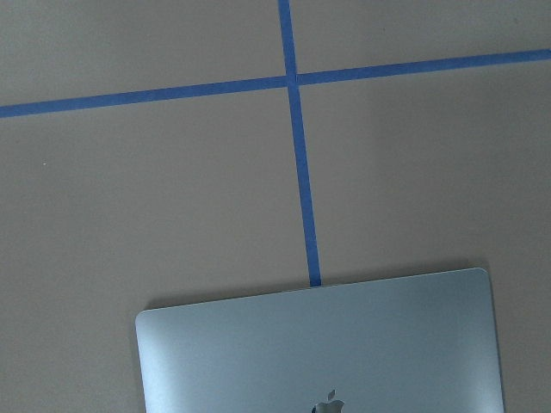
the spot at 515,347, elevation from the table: 0 centimeters
